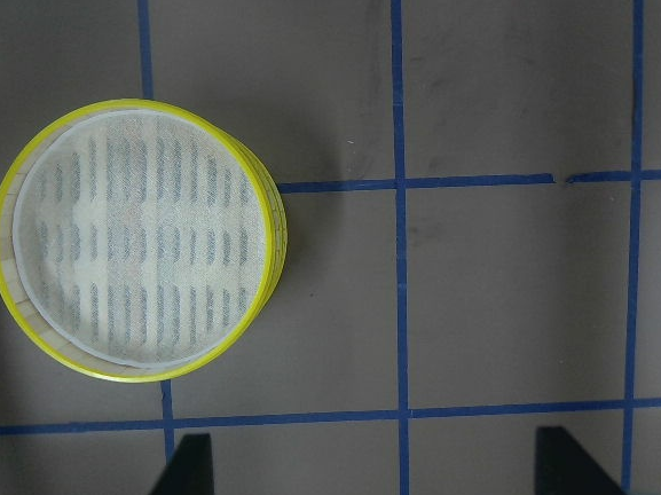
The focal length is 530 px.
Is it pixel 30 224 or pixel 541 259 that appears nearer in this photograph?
pixel 30 224

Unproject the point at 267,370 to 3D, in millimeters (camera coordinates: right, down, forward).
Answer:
(-65, 127, 547)

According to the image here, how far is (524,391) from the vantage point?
552 millimetres

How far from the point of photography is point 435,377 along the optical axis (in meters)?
0.550

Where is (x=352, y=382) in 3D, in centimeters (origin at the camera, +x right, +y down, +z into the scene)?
(2.3, 13.9, 54.9)

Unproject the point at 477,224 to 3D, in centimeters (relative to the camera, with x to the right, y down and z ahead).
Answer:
(14.7, -2.4, 53.1)

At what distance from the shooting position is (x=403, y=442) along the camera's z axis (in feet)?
1.828

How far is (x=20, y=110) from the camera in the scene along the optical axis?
514 mm

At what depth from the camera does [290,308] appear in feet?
1.770

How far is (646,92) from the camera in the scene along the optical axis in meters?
0.517

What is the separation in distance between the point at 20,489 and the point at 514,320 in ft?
1.798

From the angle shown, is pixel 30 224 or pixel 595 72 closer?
pixel 30 224

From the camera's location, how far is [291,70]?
20.15 inches

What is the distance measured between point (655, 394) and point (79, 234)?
586mm

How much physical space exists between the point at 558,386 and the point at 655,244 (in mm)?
176

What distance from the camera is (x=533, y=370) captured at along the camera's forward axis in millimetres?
550

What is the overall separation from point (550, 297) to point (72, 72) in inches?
20.61

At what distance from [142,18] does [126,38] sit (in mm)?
24

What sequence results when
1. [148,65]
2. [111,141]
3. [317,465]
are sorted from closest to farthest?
[111,141], [148,65], [317,465]

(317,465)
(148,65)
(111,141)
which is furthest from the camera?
(317,465)

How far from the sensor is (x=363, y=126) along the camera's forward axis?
0.519 m

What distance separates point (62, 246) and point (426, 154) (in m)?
0.340
